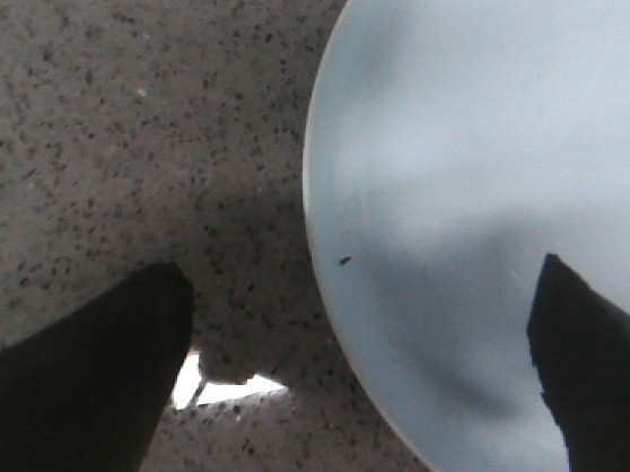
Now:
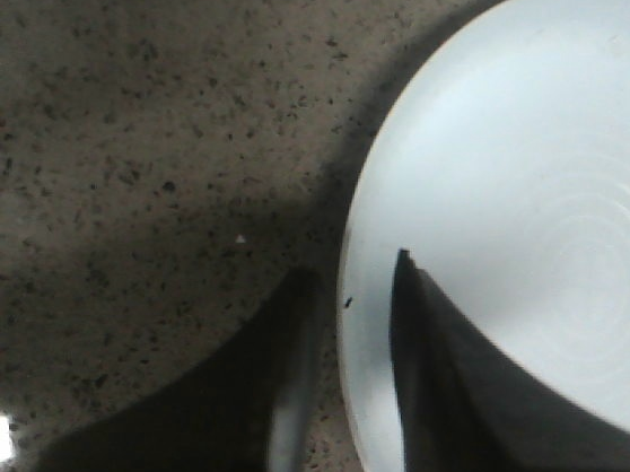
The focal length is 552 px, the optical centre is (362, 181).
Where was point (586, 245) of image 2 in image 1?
out of view
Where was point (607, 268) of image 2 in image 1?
out of view
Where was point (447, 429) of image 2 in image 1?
on the gripper
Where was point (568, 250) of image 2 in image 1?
out of view
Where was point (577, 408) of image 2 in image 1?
on the gripper
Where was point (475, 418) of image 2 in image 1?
on the gripper
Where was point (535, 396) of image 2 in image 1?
on the gripper
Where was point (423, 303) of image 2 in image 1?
on the gripper
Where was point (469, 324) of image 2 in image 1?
on the gripper
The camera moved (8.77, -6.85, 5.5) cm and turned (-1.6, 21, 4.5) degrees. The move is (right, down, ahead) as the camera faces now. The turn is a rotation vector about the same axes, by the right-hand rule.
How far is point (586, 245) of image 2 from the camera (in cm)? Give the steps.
In image 1: out of view, so can't triangulate
Estimated depth ≈ 17.8 cm
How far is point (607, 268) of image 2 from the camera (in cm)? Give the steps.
In image 1: out of view, so can't triangulate
Estimated depth ≈ 18.1 cm
